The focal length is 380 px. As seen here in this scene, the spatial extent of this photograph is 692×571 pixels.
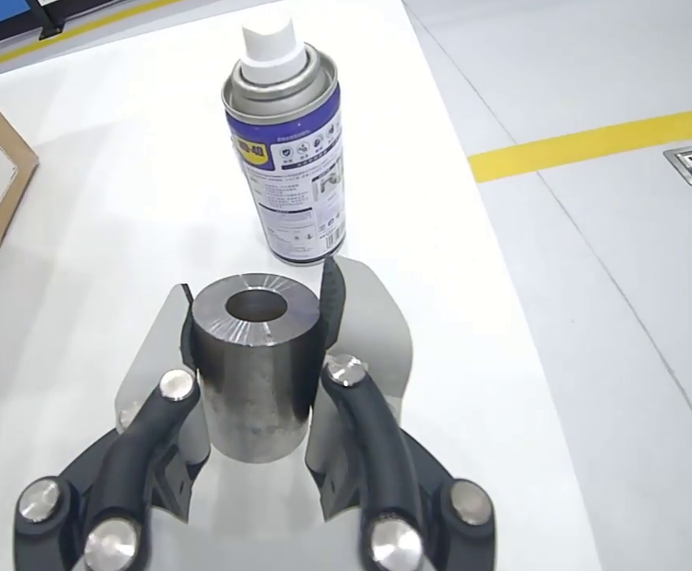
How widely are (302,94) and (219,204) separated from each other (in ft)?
0.407

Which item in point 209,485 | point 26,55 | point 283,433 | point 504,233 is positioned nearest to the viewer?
point 283,433

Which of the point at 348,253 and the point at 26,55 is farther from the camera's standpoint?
the point at 26,55

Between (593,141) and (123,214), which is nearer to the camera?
(123,214)

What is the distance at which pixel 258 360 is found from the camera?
3.65 inches

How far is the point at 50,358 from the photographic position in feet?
0.601

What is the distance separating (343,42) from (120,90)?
20.2 cm

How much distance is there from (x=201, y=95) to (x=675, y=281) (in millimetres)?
978

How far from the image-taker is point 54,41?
1607mm

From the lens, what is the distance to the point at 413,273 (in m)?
0.205

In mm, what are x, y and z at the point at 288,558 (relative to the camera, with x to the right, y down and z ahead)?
(-9, 43, 60)

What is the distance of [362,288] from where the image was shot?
0.329ft

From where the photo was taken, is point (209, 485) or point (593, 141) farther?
point (593, 141)

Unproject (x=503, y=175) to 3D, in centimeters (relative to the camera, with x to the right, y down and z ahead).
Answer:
(38.9, -27.3, 102.3)

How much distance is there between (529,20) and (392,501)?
5.624ft

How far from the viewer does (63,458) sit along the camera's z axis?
160mm

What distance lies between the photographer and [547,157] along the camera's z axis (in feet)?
3.420

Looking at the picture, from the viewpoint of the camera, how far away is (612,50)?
1.249 metres

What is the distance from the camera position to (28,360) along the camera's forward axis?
18.2 centimetres

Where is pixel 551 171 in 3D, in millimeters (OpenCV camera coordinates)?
(502, -278, 1017)

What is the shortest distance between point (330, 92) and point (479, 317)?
0.124 m

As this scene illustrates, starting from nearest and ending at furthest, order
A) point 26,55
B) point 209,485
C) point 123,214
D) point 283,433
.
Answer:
point 283,433 < point 209,485 < point 123,214 < point 26,55

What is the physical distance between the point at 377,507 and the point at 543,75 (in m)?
1.443
